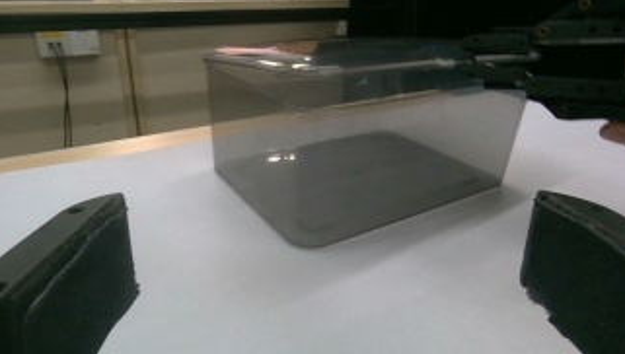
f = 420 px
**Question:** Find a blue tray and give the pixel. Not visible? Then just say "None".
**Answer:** None

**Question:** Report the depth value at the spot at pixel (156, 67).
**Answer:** approximately 57.6 inches

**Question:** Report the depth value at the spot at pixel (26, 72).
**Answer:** approximately 47.7 inches

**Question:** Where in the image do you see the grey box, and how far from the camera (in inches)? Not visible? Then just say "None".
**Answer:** (359, 158), 10.8 inches

